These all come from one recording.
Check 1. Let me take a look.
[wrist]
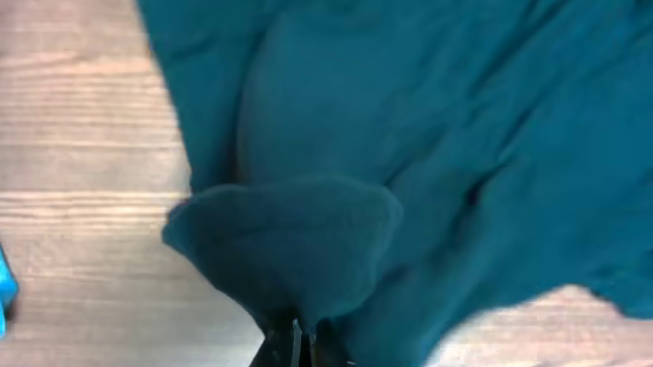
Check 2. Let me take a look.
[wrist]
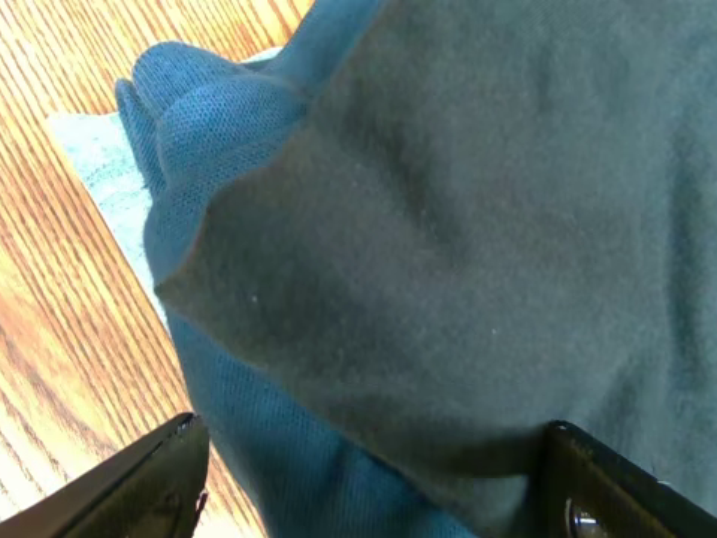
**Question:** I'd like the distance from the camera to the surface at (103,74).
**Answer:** ~18.3 centimetres

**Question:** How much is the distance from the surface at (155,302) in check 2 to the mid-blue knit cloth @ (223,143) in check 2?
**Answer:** ~8.6 centimetres

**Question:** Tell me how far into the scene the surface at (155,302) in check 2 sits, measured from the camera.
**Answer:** ~17.3 centimetres

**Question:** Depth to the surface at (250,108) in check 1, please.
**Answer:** ~34.9 centimetres

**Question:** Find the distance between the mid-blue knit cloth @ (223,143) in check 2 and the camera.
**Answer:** ~10.9 centimetres

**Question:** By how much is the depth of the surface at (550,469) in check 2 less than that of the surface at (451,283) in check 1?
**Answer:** 29.2 centimetres

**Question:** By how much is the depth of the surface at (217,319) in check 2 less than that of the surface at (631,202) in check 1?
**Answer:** 29.1 centimetres

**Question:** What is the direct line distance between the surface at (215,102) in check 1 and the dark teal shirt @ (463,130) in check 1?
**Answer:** ~23.2 centimetres

